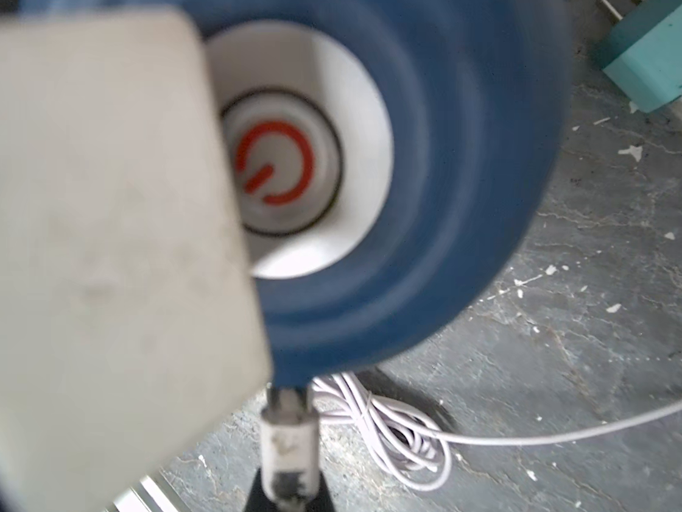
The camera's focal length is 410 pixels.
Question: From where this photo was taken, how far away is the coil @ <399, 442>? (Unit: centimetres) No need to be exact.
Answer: 27cm

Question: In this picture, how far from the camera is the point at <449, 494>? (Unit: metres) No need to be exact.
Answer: 0.26m

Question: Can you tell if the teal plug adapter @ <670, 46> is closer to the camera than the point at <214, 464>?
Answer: Yep

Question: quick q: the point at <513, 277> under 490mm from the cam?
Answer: Yep

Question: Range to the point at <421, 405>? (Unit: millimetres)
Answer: 264mm

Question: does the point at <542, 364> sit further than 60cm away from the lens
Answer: Nope

